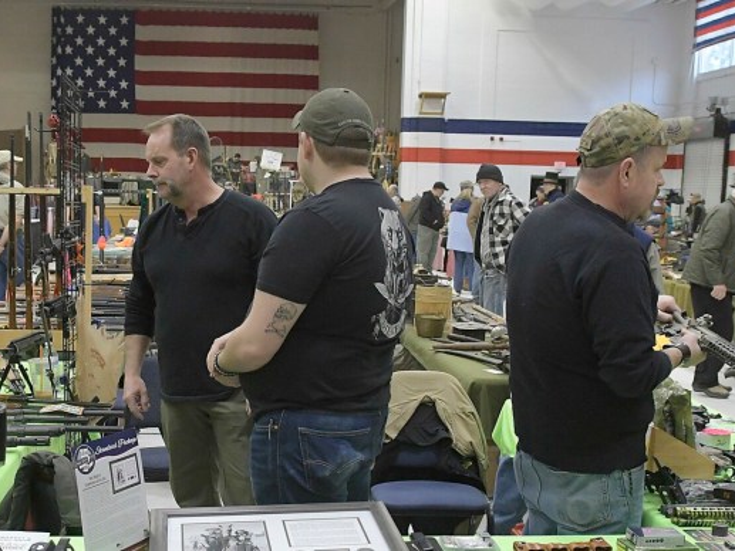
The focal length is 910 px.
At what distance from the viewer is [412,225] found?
13.1 meters

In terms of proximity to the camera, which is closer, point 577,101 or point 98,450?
point 98,450

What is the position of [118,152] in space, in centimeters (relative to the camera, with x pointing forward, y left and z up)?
(1834, 508, 251)

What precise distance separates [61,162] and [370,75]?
16.0 metres

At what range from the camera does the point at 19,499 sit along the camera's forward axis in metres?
2.71

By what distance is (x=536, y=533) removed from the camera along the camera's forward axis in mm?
2378

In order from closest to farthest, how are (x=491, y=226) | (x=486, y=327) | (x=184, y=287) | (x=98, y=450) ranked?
(x=98, y=450) < (x=184, y=287) < (x=486, y=327) < (x=491, y=226)

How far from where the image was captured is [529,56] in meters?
15.2

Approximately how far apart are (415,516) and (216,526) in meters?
1.89

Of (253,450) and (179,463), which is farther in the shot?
(179,463)

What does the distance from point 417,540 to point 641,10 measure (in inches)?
605

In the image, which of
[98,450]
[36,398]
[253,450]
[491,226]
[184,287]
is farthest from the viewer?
[491,226]

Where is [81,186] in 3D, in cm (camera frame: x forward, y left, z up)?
(469, 150, 47)

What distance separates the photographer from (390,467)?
3.78 metres

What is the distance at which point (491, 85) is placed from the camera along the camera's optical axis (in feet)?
49.5

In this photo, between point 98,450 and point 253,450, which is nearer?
point 98,450

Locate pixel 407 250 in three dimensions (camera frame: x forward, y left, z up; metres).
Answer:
(2.46, -0.11, 0.07)

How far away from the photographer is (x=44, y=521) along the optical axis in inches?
112

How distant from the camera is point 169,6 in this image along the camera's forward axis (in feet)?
60.2

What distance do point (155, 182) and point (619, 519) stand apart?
1.73 metres

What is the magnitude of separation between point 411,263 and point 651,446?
1.08m

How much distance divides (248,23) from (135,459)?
1739cm

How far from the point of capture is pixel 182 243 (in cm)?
293
